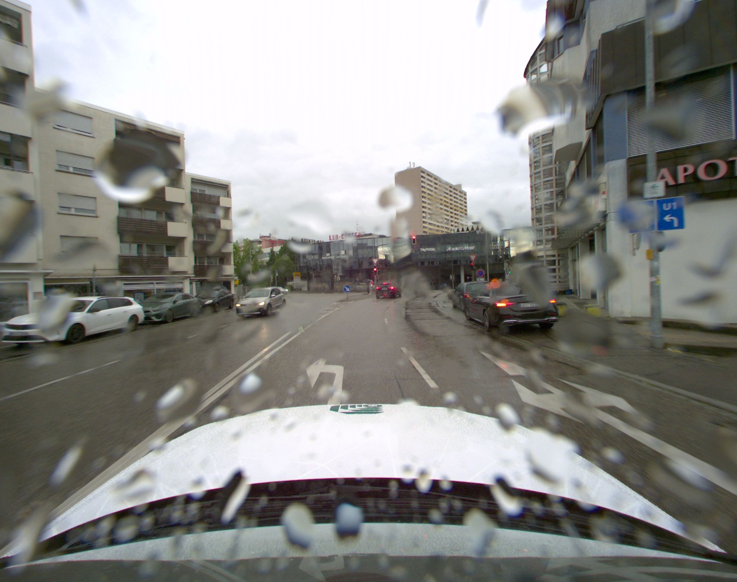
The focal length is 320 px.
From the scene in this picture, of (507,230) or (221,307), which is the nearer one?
(221,307)

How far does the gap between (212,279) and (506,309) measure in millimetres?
35979

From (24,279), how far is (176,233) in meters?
12.2

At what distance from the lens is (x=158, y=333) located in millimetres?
11382

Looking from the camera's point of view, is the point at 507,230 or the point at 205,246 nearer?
the point at 205,246

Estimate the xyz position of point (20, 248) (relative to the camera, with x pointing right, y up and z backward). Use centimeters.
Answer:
(-1508, 182, -1307)

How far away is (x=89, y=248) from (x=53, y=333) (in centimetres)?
1591

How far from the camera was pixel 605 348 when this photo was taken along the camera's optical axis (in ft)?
22.7

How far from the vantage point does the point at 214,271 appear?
3696 centimetres

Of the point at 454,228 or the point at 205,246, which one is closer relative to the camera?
the point at 205,246

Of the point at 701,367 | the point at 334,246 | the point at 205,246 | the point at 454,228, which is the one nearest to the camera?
the point at 701,367

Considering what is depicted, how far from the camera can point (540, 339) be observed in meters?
8.20

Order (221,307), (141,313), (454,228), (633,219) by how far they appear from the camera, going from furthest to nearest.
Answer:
(454,228) > (221,307) > (141,313) > (633,219)

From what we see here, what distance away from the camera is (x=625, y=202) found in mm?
6849

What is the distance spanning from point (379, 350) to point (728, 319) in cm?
1025

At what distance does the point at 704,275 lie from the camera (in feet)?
32.4

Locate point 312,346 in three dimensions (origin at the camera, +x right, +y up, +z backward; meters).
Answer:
(-1.38, -1.33, -7.73)

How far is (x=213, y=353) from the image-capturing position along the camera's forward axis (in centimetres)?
740

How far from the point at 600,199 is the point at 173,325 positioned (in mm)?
15951

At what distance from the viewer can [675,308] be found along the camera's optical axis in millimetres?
10192

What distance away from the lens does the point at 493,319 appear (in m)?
8.93

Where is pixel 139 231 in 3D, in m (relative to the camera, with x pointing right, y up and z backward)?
(-17.09, 4.39, -22.94)

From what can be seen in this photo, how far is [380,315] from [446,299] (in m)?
10.6
